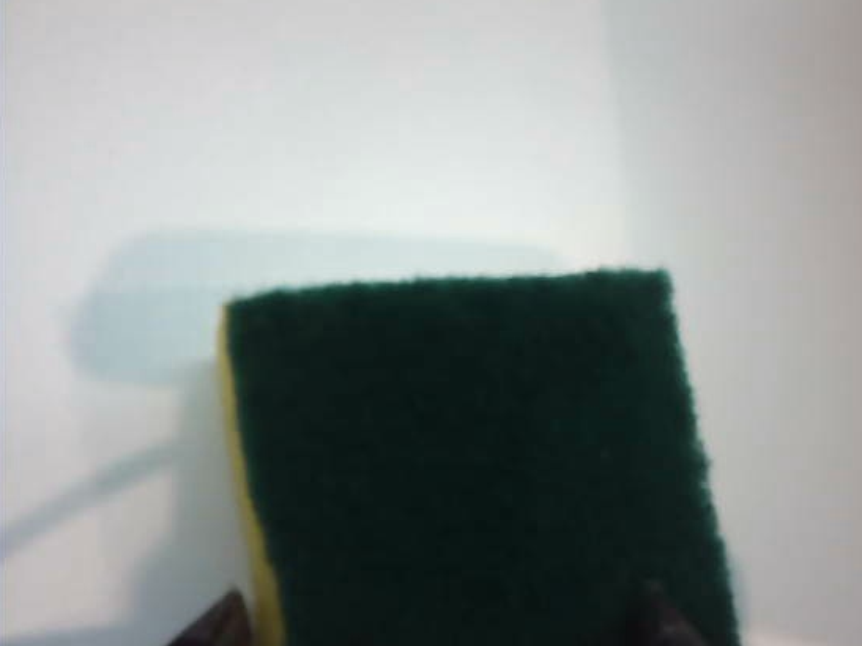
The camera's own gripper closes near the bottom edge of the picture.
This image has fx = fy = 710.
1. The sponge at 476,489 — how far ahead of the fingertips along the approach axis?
0.009m
